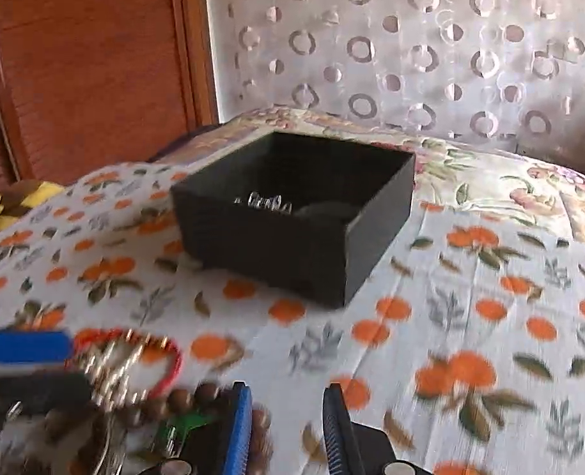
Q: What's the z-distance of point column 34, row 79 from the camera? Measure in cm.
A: 76.1 centimeters
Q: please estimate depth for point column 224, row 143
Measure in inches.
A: 46.6 inches
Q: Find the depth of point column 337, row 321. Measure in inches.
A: 8.6 inches
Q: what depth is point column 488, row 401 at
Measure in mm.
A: 164 millimeters
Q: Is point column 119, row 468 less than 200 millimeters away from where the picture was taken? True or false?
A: true
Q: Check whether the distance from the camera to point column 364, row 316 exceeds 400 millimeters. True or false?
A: false
